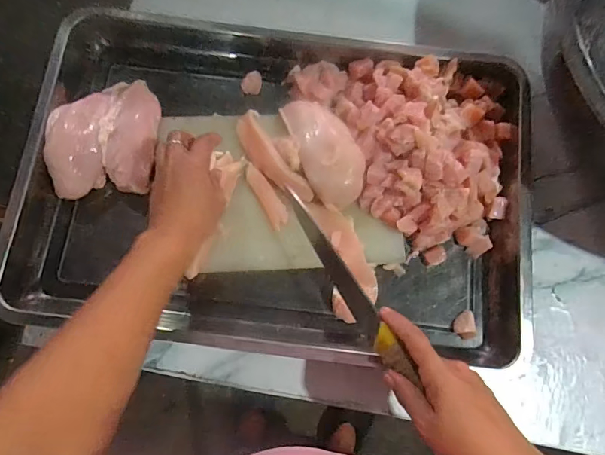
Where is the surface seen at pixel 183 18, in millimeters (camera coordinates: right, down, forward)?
(-162, -283, 578)

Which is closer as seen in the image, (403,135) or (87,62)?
(403,135)

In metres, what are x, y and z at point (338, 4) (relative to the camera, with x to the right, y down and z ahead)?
(0.049, -0.307, 0.588)

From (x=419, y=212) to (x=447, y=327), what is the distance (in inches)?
5.55

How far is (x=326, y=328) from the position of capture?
503mm

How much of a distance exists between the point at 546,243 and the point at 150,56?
0.569 meters

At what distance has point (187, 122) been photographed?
21.39 inches

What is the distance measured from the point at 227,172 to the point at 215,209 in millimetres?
82

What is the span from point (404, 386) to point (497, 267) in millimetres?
216

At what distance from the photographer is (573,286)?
0.518 meters

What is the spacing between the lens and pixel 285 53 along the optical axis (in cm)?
59.0

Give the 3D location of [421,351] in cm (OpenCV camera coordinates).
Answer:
(9.8, 10.3, 35.3)

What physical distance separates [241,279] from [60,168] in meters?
0.245

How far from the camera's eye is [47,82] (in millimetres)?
528

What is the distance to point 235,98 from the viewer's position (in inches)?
23.26

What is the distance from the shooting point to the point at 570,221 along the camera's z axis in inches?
22.54

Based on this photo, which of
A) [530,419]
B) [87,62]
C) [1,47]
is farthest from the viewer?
[1,47]

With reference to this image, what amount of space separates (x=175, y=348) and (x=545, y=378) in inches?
16.70

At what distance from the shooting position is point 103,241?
53.8 centimetres

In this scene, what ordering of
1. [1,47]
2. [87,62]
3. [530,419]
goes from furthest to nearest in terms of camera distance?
[1,47] > [87,62] > [530,419]

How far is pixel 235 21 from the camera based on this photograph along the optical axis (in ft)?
1.930

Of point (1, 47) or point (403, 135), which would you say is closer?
point (403, 135)

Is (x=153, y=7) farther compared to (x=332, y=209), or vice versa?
(x=153, y=7)
